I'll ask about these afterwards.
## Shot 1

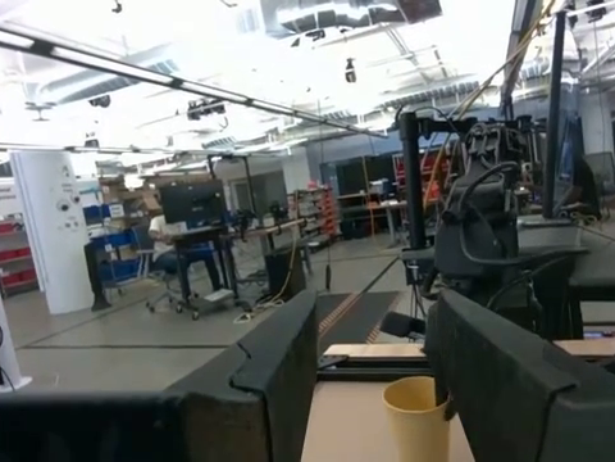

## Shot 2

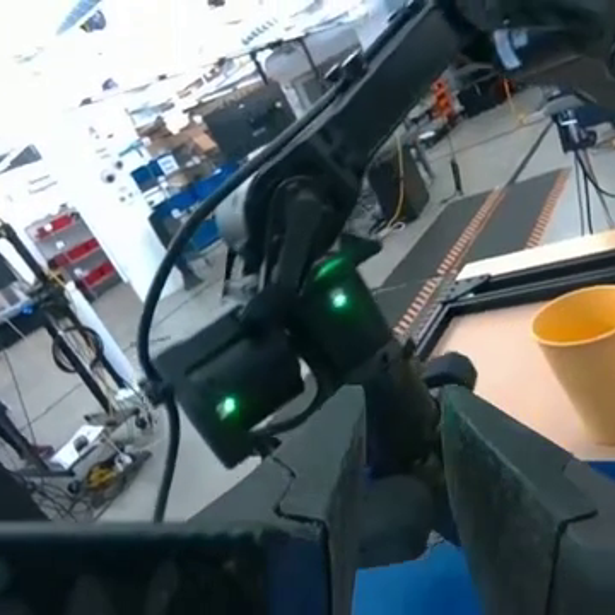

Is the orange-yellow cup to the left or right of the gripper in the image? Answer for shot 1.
Right.

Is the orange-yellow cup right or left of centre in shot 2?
Right.

